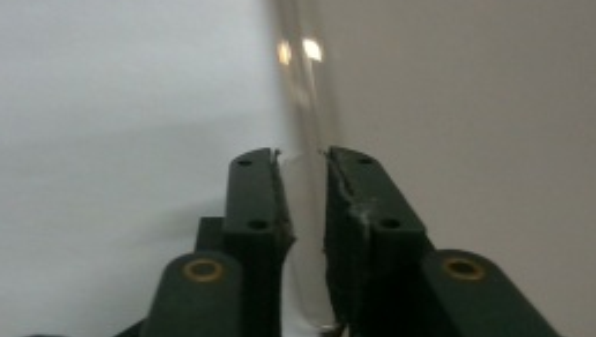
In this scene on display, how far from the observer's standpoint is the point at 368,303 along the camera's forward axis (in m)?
0.074

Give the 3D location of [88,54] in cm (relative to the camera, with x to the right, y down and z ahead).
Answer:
(-4.8, -2.6, 11.2)

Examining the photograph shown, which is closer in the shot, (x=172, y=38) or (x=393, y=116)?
(x=172, y=38)

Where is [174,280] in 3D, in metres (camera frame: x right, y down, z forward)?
(-0.016, 0.015, 0.065)

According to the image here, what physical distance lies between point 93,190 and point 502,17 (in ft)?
0.476

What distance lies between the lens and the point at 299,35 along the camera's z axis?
12.5 cm

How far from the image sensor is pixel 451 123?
0.161 metres

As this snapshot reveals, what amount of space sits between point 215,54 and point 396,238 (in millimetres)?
74

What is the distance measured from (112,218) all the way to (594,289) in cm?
17.0

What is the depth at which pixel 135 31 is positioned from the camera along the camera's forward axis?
117 mm

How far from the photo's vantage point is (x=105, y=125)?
0.365 ft

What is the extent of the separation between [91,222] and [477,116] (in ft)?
0.403

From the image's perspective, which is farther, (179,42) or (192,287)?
(179,42)

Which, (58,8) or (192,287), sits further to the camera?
(58,8)

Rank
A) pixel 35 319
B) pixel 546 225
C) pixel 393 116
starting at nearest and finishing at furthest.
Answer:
1. pixel 35 319
2. pixel 393 116
3. pixel 546 225

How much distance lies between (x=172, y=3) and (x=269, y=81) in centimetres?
3.1

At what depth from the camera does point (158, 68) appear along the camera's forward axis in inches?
4.66

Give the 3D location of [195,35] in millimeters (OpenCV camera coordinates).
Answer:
(-26, -33, 123)

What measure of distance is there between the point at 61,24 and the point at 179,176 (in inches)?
1.74

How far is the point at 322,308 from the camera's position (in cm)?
11.6

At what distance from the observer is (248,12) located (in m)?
0.130

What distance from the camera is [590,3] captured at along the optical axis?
0.197 m

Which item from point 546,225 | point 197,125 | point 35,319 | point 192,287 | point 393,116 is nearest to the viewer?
point 192,287
